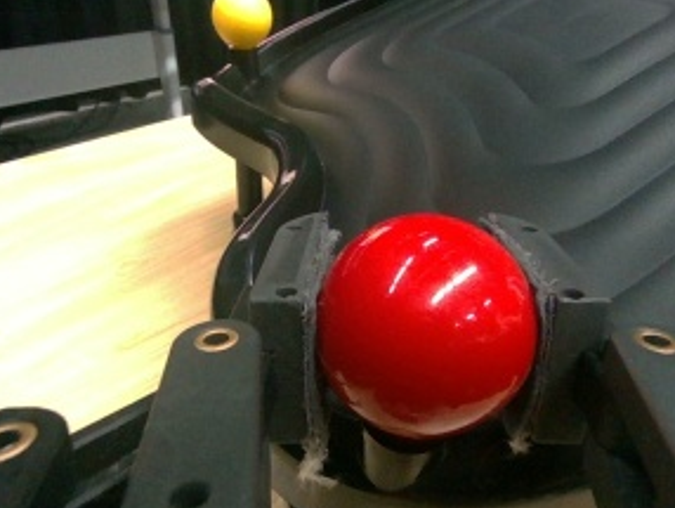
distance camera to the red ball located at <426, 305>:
7.4 cm.
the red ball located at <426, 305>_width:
3.4 cm.
